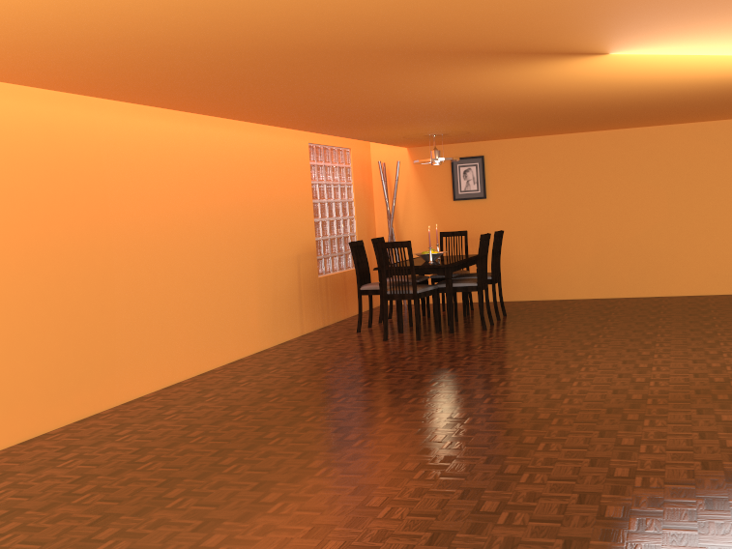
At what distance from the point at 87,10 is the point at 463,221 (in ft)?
22.3

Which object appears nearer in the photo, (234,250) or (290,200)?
(234,250)

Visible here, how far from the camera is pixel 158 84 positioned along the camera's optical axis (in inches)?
163

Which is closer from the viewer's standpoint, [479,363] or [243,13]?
[243,13]

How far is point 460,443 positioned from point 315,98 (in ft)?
7.27

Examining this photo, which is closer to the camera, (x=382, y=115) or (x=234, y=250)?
(x=382, y=115)

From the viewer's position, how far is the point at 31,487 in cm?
363

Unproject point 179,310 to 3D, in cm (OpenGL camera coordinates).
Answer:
(-125, -24, -582)

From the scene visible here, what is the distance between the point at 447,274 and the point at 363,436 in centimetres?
317

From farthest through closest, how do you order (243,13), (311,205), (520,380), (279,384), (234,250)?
(311,205)
(234,250)
(279,384)
(520,380)
(243,13)

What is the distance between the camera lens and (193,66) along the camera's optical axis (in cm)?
371

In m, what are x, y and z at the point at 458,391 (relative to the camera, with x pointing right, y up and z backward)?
(0.53, -0.66, -4.82)

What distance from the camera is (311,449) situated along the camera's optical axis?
12.7ft

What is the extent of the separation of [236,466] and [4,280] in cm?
162

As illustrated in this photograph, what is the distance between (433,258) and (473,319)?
0.73 m

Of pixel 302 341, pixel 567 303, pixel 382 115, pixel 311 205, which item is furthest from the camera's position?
pixel 567 303

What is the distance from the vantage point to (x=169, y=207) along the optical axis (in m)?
5.76

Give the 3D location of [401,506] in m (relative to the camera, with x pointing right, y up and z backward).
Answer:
(0.13, -0.82, -3.03)

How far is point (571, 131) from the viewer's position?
335 inches

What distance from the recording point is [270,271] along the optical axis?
279 inches

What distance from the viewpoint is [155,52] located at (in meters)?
3.38

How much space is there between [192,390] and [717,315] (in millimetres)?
4304

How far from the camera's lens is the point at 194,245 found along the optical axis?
238 inches
